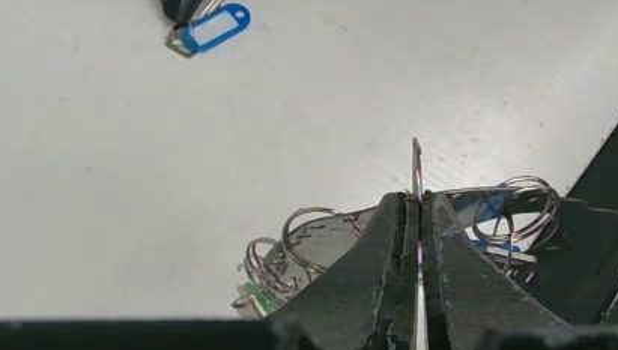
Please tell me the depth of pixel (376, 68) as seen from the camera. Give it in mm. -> 441 millimetres
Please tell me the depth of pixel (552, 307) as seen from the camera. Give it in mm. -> 392 millimetres
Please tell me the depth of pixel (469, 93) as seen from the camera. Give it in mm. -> 435 millimetres
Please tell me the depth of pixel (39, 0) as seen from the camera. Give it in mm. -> 459 millimetres
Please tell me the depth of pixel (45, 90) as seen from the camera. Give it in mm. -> 440 millimetres
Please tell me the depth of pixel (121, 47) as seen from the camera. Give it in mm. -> 448 millimetres
